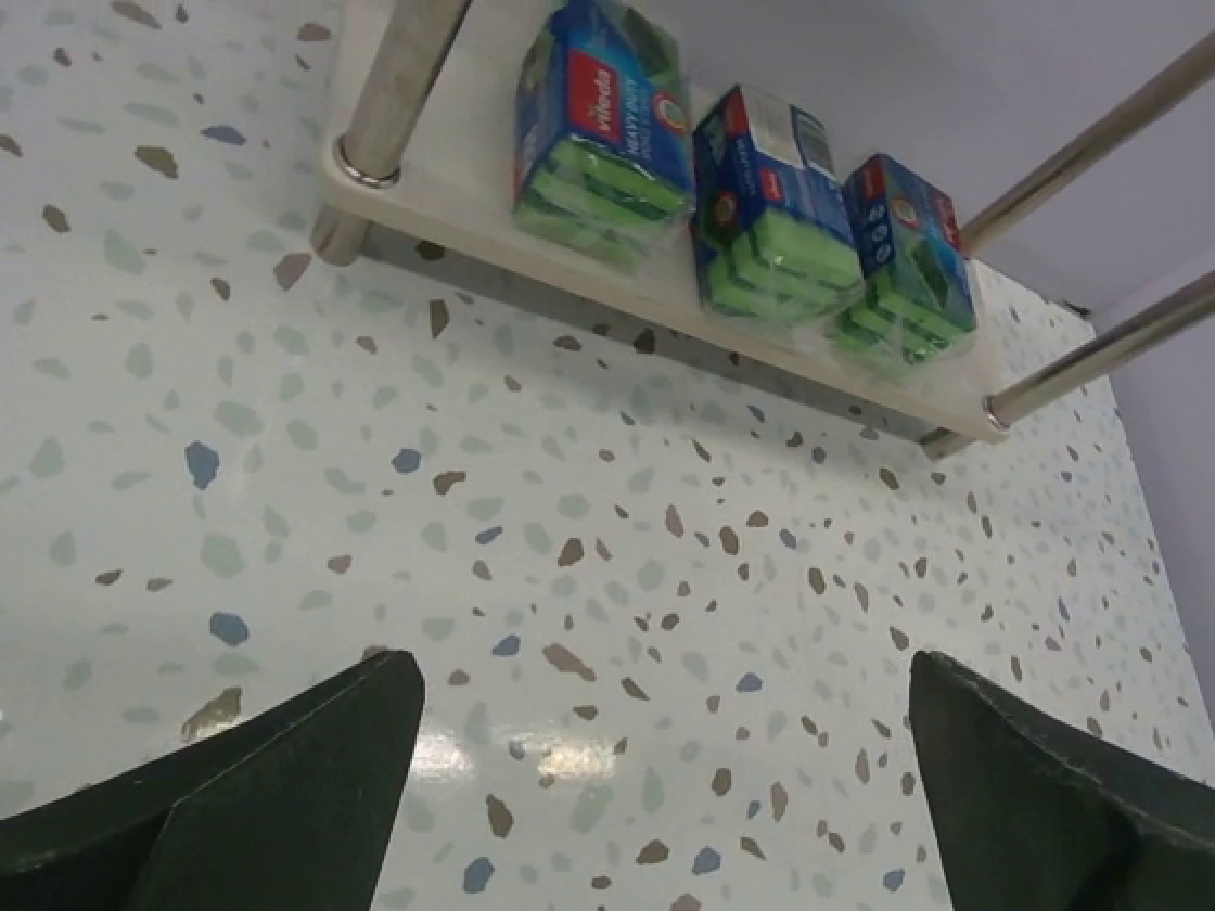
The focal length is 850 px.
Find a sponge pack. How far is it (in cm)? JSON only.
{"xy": [604, 174], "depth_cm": 39.7}
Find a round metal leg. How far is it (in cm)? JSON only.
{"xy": [339, 233], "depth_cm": 41.2}
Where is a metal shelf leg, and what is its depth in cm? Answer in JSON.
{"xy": [426, 44], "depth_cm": 32.5}
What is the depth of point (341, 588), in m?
0.373
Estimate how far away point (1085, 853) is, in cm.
8.2
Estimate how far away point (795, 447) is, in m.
0.587
